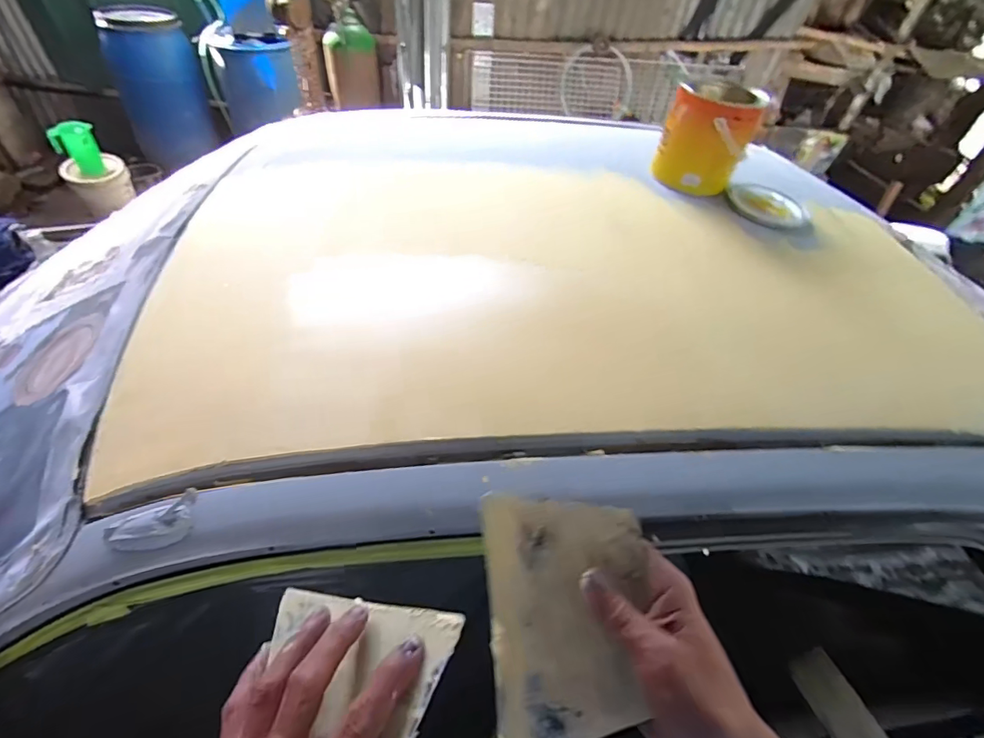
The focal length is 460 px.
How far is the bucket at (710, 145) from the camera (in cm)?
86.6
